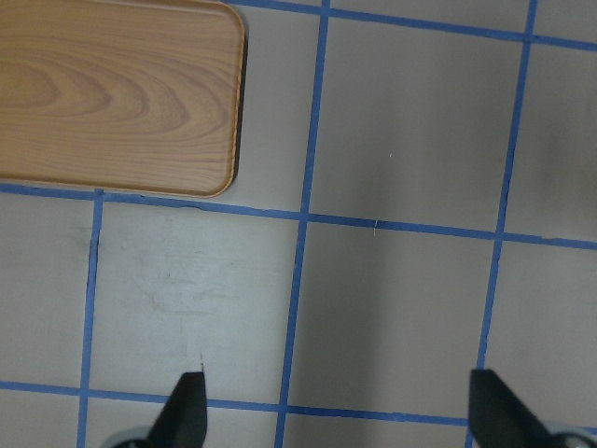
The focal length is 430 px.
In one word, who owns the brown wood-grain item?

Unknown

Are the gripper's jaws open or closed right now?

Wide open

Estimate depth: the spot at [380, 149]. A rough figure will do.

approximately 20 inches

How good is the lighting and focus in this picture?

The scene is fairly evenly lit and mostly sharp, though the dark shapes at the bottom edge look soft.

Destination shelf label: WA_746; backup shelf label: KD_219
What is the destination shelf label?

WA_746

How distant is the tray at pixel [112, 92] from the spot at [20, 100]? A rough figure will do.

approximately 4 inches

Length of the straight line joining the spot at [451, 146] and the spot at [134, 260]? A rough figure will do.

approximately 16 inches

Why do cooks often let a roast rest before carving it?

Resting lets the juices settle back into the meat so fewer run out when it is cut.

